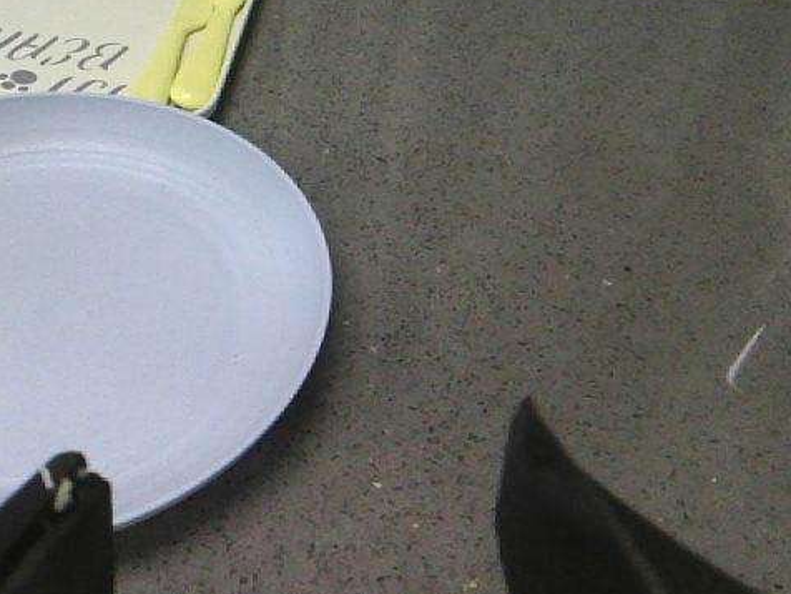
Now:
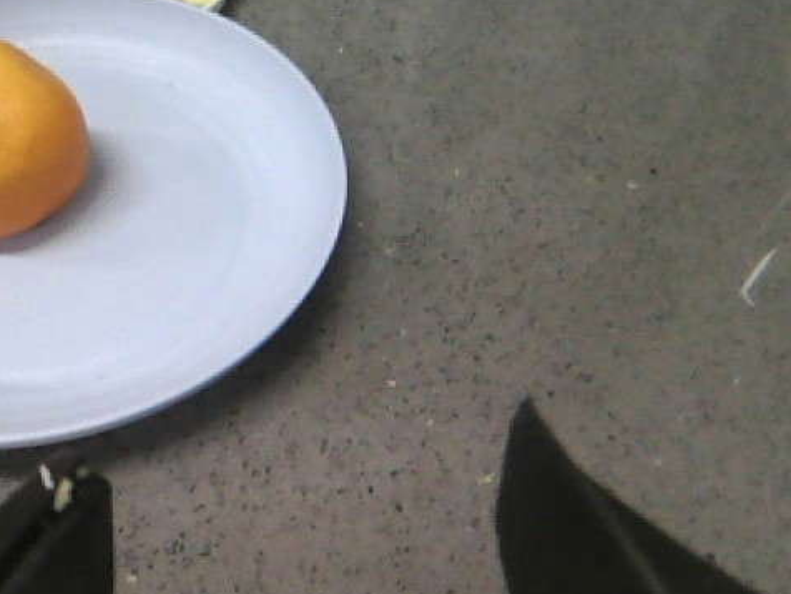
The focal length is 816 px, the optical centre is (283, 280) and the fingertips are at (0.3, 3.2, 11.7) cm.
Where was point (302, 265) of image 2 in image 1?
[289, 366]
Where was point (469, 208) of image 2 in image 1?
[451, 306]
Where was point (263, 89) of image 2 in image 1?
[252, 191]
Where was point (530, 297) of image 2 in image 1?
[512, 395]
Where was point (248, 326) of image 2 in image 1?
[236, 429]
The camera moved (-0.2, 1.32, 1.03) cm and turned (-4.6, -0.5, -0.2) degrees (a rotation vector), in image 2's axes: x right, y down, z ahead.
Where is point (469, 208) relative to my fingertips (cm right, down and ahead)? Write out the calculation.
Same point in image 1: (451, 306)
Lens distortion: small
Corrected for the turn = (451, 306) rotated by (4.6, 0.5, 0.2) degrees = (459, 241)
Shift in y = 241 - 208 = 33 px
Pixels from centre = 241 - 280 = -39 px
Depth = (focal length * move down - pixels from centre * move ahead) / shift = (816 * 1.32 - (-39) * 1.03) / 33 = (1077.12 - (-40.17)) / 33 = 1117.29 / 33 = 33.9 cm
Right of the camera = (x - centre x) * depth / focal length = (469 - 283) * 33.9 / 816 = 7.7 cm
Down from the camera = (y - centre y) * depth / focal length = (208 - 280) * 33.9 / 816 = -3.0 cm
From the fingertips = (right, down, depth) - fingertips = (7.7, -3.0, 33.9) - (0.3, 3.2, 11.7) = (7.4, -6.2, 22.2) cm
Is that point where the fingertips would close? no
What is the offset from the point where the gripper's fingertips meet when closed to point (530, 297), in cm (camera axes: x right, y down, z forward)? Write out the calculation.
Same point in image 1: (512, 395)
Lens distortion: small
Corrected for the turn = (512, 395) rotated by (4.6, 0.5, 0.2) degrees = (518, 330)
Shift in y = 330 - 297 = 33 px
Pixels from centre = 330 - 280 = 50 px
Depth = (focal length * move down - pixels from centre * move ahead) / shift = (816 * 1.32 - 50 * 1.03) / 33 = (1077.12 - 51.5) / 33 = 1025.62 / 33 = 31.1 cm
Right of the camera = (x - centre x) * depth / focal length = (530 - 283) * 31.1 / 816 = 9.4 cm
Down from the camera = (y - centre y) * depth / focal length = (297 - 280) * 31.1 / 816 = 0.6 cm
From the fingertips = (right, down, depth) - fingertips = (9.4, 0.6, 31.1) - (0.3, 3.2, 11.7) = (9.1, -2.6, 19.4) cm
Is that point where the fingertips would close? no
